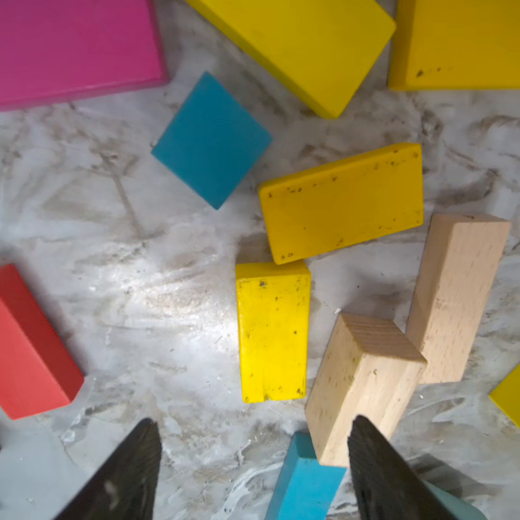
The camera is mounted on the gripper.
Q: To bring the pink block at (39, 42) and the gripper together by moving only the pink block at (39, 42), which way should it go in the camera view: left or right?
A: Right
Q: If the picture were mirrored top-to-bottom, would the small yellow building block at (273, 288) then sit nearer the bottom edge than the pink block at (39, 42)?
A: No
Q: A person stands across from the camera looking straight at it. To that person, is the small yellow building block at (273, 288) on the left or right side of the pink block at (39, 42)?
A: Left
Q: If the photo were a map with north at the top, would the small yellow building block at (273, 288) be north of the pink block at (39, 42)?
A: No
